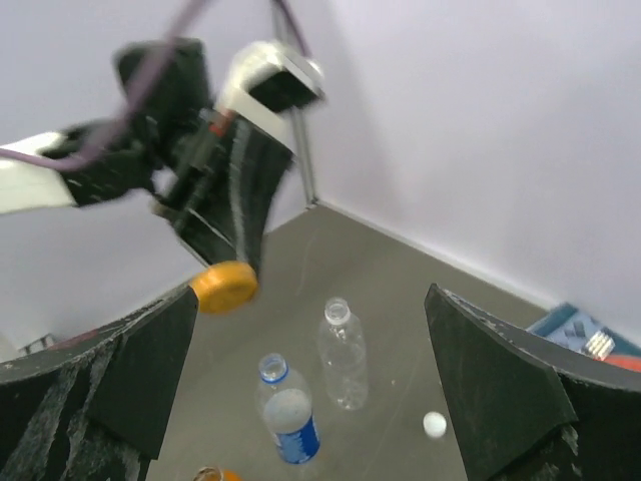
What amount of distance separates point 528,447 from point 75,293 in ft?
3.076

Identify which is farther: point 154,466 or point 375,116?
point 375,116

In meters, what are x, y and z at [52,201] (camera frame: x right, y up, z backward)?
(-0.234, 0.037, -0.340)

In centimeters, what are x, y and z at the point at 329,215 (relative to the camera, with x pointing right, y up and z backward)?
(2.3, 7.5, -106.0)

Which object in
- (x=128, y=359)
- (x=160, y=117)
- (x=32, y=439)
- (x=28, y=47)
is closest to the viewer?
(x=32, y=439)

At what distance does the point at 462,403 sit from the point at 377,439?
1.662 feet

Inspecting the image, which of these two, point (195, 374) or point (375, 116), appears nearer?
point (195, 374)

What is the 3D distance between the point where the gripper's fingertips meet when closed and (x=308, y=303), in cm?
65.9

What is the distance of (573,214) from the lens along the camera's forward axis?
24.77 inches

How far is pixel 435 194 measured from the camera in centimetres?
82.6

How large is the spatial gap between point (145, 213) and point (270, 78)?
2.260ft

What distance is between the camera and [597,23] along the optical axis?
49.4 cm

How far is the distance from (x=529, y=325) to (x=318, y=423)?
0.403 meters

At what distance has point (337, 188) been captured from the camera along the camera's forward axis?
1.075m

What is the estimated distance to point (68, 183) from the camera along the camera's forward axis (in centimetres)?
32.9

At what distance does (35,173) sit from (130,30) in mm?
527

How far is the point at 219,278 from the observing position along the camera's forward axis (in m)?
0.224

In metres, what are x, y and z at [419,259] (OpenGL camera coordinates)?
(0.218, -0.033, -0.866)

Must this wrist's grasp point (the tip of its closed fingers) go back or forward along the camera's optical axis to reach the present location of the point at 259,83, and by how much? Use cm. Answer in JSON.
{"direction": "forward", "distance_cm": 12.8}

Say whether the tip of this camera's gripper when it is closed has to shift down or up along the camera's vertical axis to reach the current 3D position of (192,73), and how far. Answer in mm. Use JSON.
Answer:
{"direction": "up", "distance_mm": 160}

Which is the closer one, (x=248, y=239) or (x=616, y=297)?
(x=248, y=239)

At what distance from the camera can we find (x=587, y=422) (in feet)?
0.207

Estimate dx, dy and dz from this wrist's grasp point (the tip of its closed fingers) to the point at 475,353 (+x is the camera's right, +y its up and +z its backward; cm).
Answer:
(4.6, -0.9, 4.3)

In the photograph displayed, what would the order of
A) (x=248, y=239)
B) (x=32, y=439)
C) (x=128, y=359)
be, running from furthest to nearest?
1. (x=248, y=239)
2. (x=128, y=359)
3. (x=32, y=439)

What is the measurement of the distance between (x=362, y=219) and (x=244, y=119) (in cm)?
75.8

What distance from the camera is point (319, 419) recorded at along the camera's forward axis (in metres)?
0.597

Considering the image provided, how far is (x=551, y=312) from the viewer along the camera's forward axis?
2.282 ft
